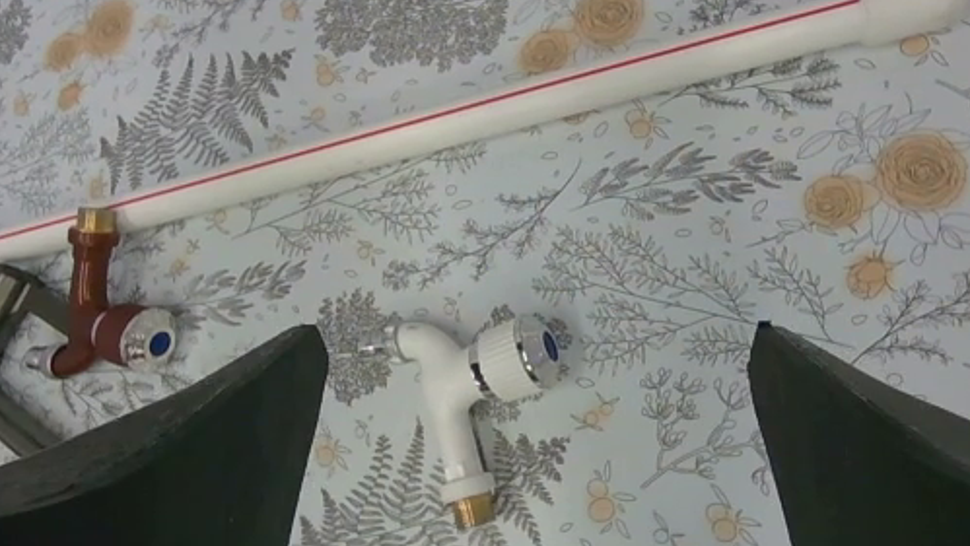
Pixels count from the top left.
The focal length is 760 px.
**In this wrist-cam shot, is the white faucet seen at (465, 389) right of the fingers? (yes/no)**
No

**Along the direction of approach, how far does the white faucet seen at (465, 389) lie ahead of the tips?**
4.1 in in the pointing direction.

